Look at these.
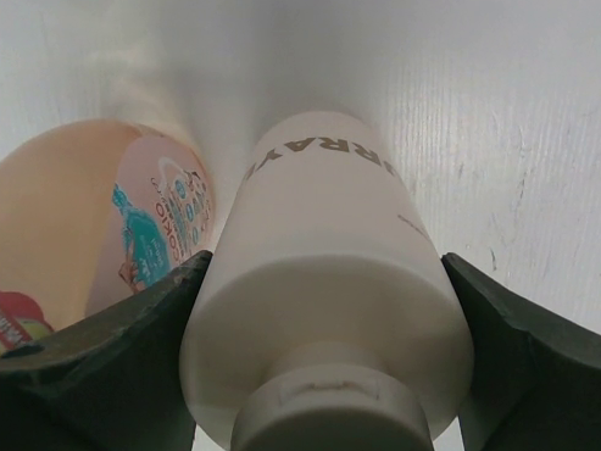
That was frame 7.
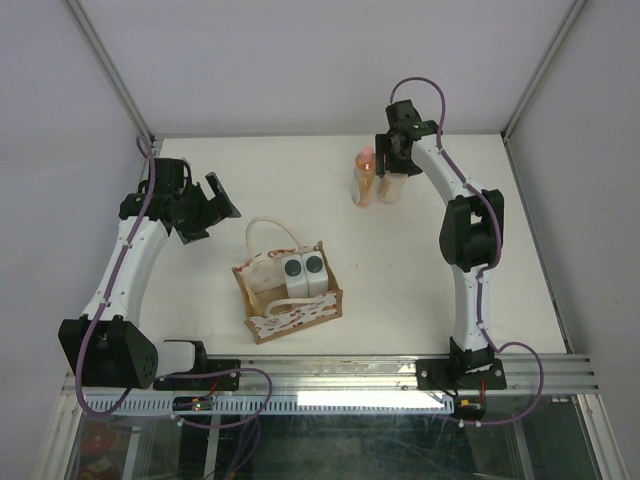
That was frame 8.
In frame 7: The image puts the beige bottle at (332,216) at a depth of eleven centimetres.
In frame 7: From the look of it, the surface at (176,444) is eleven centimetres from the camera.
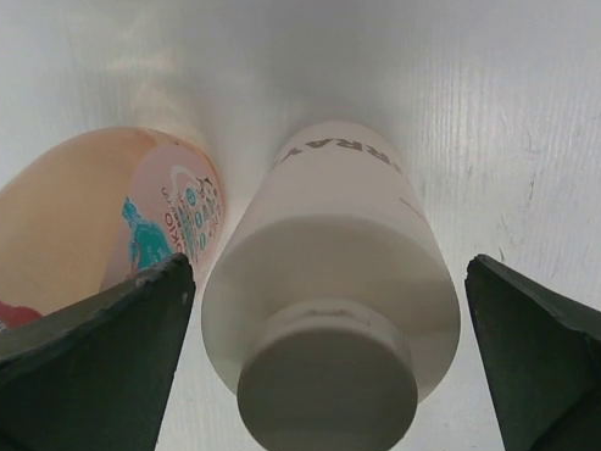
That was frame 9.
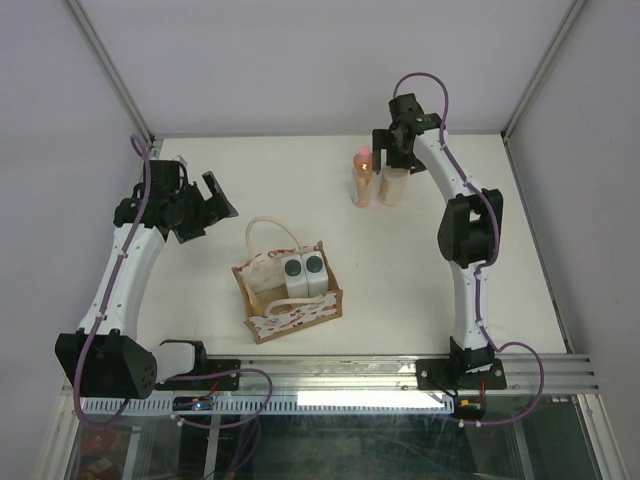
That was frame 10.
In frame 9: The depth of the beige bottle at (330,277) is eleven centimetres.
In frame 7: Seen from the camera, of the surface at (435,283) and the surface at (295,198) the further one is the surface at (295,198).
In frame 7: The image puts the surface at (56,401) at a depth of seven centimetres.
